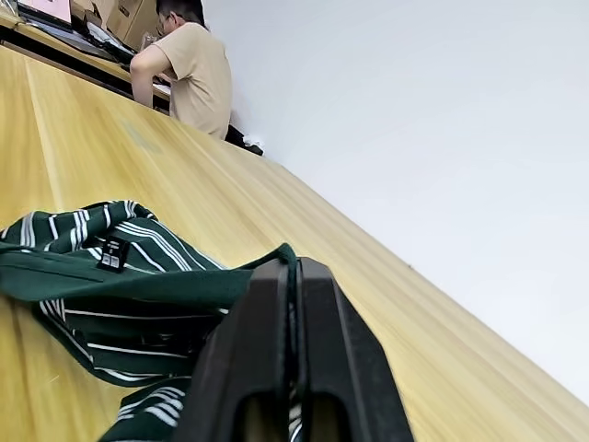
Depth order question: does the spot at (476, 303) come after the spot at (500, 385) going away from the camera?
yep
Say the depth of the spot at (532, 337). Report lengths in centimeters. No need to be exact. Number only.
60
If you measured from the camera, would the spot at (343, 190) or the spot at (393, 418) be closer?
spot at (393, 418)
Camera-to-spot at (205, 234) range? Report lengths in centimeters. No need to be exact. Number only.
38
What distance is there between the spot at (532, 337) and the spot at (500, 385)? Report lengths in centimeters. No need to be exact. Number only.
26
What's the camera's distance to the spot at (557, 276)? Report lengths in centimeters. No need to be exact. Number only.
57
